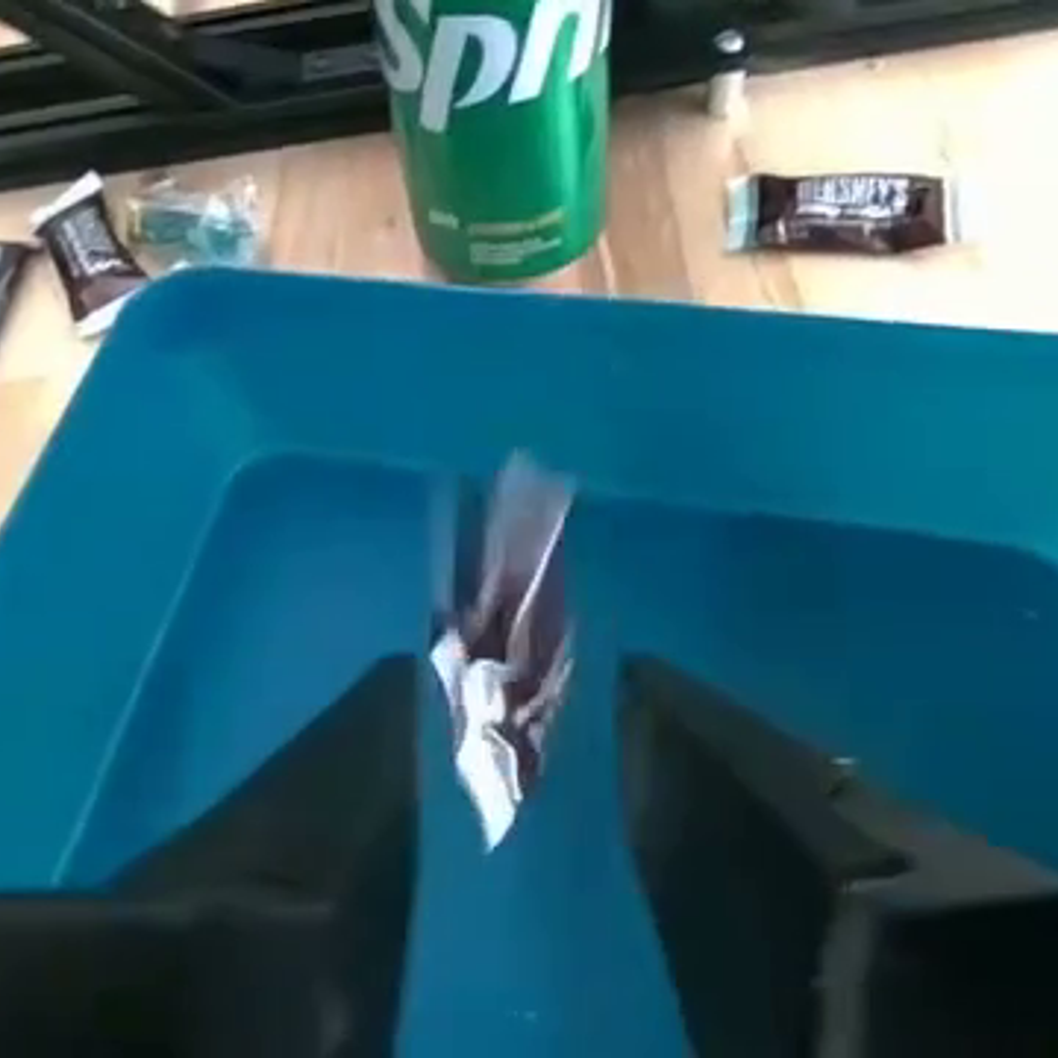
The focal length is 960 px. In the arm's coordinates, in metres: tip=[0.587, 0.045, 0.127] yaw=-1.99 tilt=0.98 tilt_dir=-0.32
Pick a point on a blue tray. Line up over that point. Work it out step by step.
Blue tray: at (956, 533)
Where the gripper would land: (580, 937)
Gap right in the picture ~ 0.102 m
Gap up in the picture ~ 0.091 m
Picture right, in the arm's axes = (cos(yaw), sin(yaw)) = (cos(-1.99), sin(-1.99)) = (-0.407, -0.913)
Picture up, in the arm's axes = (-sin(yaw), cos(yaw)) = (0.913, -0.407)
Move = gap right * picture right + gap up * picture up = 0.102 * (-0.407, -0.913) + 0.091 * (0.913, -0.407) = (0.042, -0.130) m
Target = tip + move = (0.587, 0.045) + (0.042, -0.130) = (0.629, -0.085) m
Length of the move = sqrt(0.042**2 + (-0.130)**2) = 0.137 m
Lined up before moving (within 0.02 m)? 0.137 >= 0.02, so no
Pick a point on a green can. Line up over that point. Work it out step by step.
Green can: at (492, 60)
Where the gripper would land: (580, 937)
Gap right in the picture ~ -0.004 m
Gap up in the picture ~ 0.190 m
Picture right, in the arm's axes = (cos(yaw), sin(yaw)) = (cos(-1.99), sin(-1.99)) = (-0.407, -0.913)
Picture up, in the arm's axes = (-sin(yaw), cos(yaw)) = (0.913, -0.407)
Move = gap right * picture right + gap up * picture up = -0.004 * (-0.407, -0.913) + 0.190 * (0.913, -0.407) = (0.175, -0.074) m
Target = tip + move = (0.587, 0.045) + (0.175, -0.074) = (0.762, -0.029) m
Length of the move = sqrt(0.175**2 + (-0.074)**2) = 0.190 m
Lined up before moving (within 0.02 m)? 0.190 >= 0.02, so no
